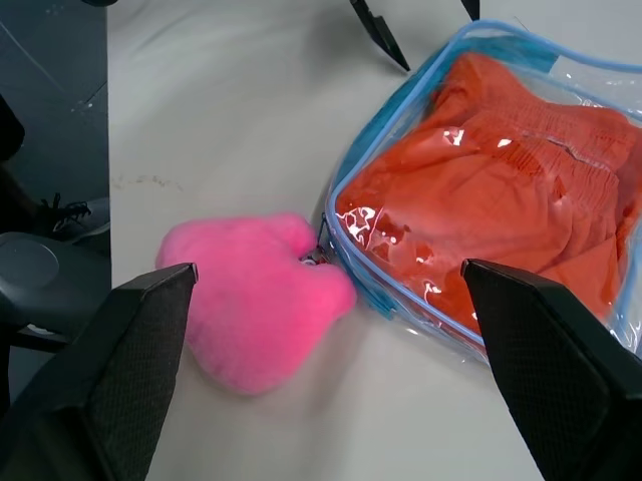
how far is it the point at [566, 312] to the point at [355, 372]
(in centimetres) Leave out the unit.

16.1

Depth to the point at [566, 312], please. (in centimetres) Leave out the unit.

6.8

How much distance separates the camera from the point at [498, 136]? (in centimetres) Leave out the unit.

24.5

is the point at [619, 179] nearer to camera compared to the point at [293, 255]
(yes/no)

no

How far away does the point at [355, 372] sit from the point where this was shot? (in centimetres) Leave out the unit.

21.6

How much farther into the scene does the point at [173, 200] lie than the point at [495, 279]? (in centimetres) Leave out the unit.

17.8

What's the straight distance from the point at [173, 200] over to the point at [498, 136]? (in centimetres) Leave out the unit.

21.4

